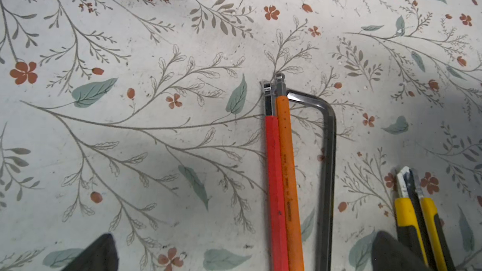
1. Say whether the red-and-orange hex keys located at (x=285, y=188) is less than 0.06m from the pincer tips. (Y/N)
N
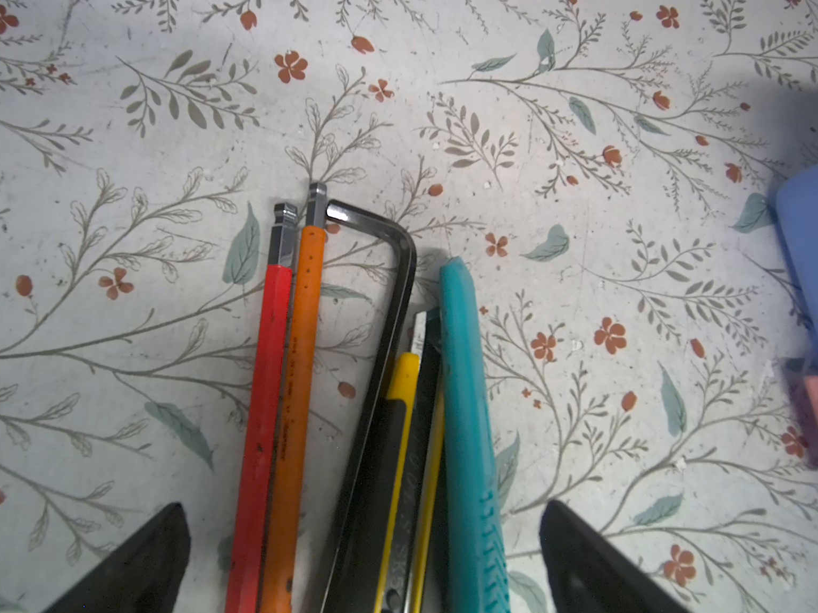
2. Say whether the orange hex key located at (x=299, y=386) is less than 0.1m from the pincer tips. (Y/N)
Y
